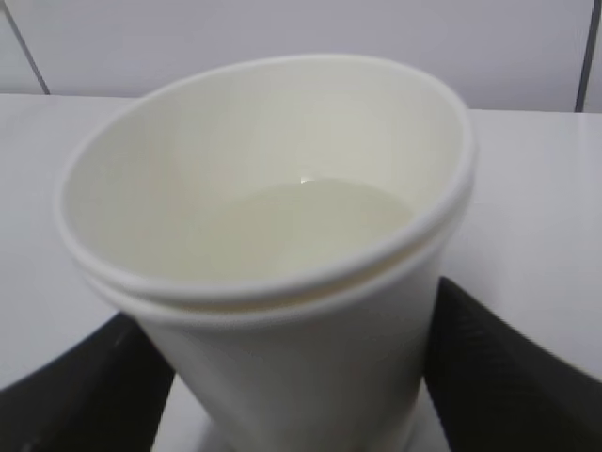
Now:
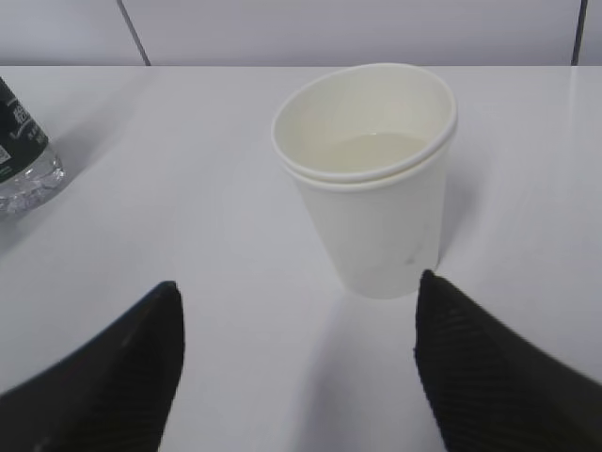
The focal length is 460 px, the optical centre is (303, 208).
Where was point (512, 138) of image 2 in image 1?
[503, 213]
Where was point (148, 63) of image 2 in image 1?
[46, 92]
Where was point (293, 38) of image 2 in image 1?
[217, 65]
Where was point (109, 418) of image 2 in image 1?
on the gripper
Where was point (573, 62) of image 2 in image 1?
[578, 110]
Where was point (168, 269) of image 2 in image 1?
out of view
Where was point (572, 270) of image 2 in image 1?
out of view
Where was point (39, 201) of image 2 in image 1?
out of view
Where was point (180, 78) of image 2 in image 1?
[74, 110]
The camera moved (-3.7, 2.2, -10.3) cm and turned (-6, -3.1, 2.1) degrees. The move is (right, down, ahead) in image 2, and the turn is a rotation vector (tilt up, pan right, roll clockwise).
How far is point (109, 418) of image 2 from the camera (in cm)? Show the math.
Same point in image 1: it moves with the camera, so can't triangulate
Depth ≈ 7.5 cm
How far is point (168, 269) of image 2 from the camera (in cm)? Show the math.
Same point in image 1: out of view, so can't triangulate
Depth ≈ 27.3 cm
